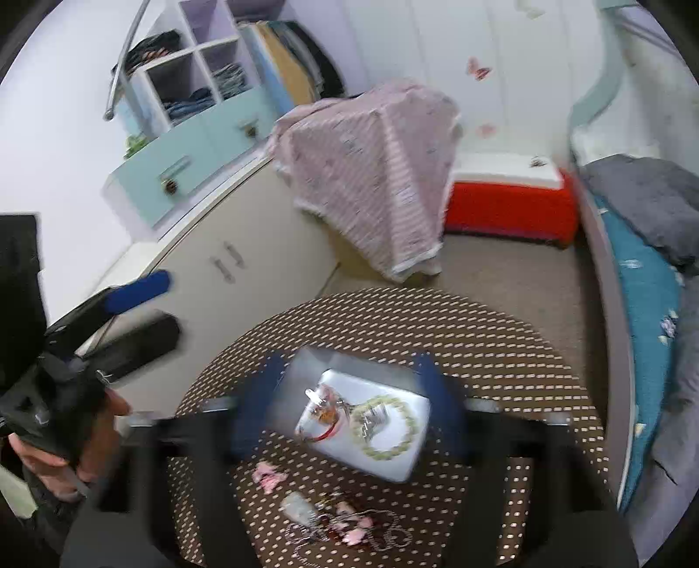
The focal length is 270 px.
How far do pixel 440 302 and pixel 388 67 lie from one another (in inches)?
56.12

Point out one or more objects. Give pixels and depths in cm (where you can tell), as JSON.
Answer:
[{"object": "clear stone", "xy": [297, 507]}, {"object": "silver metal tin", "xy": [306, 363], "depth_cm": 26.3}, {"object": "brown dotted round table", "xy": [481, 350], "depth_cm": 26.6}, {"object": "pale green bead bracelet", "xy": [385, 431]}, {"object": "red-orange pendant", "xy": [326, 415], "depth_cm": 26.6}, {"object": "pink checked cloth", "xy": [371, 184], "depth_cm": 90.9}]

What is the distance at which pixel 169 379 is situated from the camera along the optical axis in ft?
2.249

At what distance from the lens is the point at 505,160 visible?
1.131 metres

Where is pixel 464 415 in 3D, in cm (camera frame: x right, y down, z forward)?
(3.9, 4.4, 7.7)

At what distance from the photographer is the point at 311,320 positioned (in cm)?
37.6

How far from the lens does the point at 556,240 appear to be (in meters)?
1.067

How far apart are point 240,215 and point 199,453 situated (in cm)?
92.4

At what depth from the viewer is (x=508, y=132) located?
42.82 inches

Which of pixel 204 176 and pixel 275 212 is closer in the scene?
pixel 204 176

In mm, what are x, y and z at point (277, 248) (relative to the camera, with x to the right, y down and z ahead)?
(-285, -148, 1048)

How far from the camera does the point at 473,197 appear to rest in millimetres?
1154

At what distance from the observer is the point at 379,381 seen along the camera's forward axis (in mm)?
263

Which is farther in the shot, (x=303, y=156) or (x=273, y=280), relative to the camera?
(x=273, y=280)

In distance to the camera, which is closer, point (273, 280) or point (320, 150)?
point (320, 150)

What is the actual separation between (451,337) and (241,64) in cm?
129.4

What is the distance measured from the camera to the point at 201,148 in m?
0.759

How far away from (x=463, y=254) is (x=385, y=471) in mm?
1277
